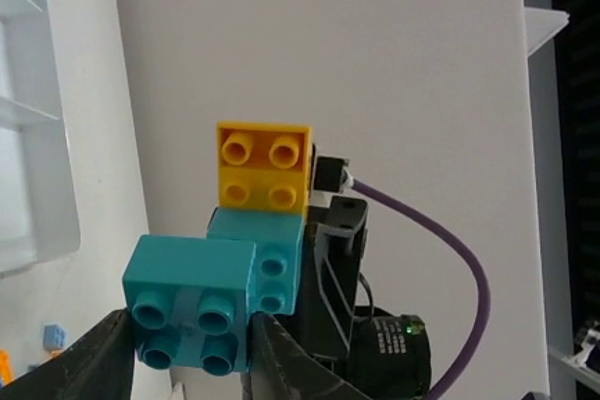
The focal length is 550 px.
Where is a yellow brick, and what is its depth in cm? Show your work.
Location: (263, 157)
Opposite edges: (219, 165), (309, 170)
Size in pixels = √((309 - 219)² + (170 - 165)²) = 90 px
Actual size ≈ 3.1 cm
Depth = focal length × actual size / size in pixels = 550 × 3.1 / 90 = 18.9 cm
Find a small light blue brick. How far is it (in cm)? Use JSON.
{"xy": [185, 284], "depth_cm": 13.4}
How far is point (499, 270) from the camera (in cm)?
76.2
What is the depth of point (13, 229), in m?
0.384
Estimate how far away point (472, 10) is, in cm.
71.8
